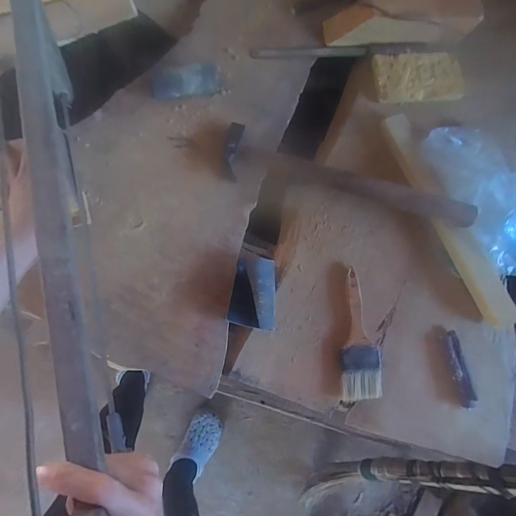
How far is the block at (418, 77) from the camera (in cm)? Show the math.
Edge pixels: (373, 80), (462, 75)
Real span parallel to the image plane ≈ 14.9 cm
Span in pixels = √((462 − 373)² + (80 − 75)²) = 89 px
Focal length ≈ 350 px
Depth = focal length × real span ÷ span in pixels = 350 × 14.9 ÷ 89 = 58.6 cm
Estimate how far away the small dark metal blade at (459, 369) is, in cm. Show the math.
Edge pixels: (448, 330), (471, 408)
Real span parallel to the image plane ≈ 11.7 cm
Span in pixels = √((471 − 448)² + (408 − 330)²) = 81 px
Depth = focal length × real span ÷ span in pixels = 350 × 11.7 ÷ 81 = 50.6 cm
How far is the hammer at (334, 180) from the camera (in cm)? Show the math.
Edge pixels: (225, 141), (470, 226)
Real span parallel to the image plane ≈ 38.9 cm
Span in pixels = √((470 − 225)² + (226 − 141)²) = 259 px
Depth = focal length × real span ÷ span in pixels = 350 × 38.9 ÷ 259 = 52.6 cm
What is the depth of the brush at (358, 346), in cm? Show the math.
Edge pixels: (353, 268), (353, 402)
Real span parallel to the image plane ≈ 19.5 cm
Span in pixels = 402 − 268 = 134 px
Depth = focal length × real span ÷ span in pixels = 350 × 19.5 ÷ 134 = 50.9 cm
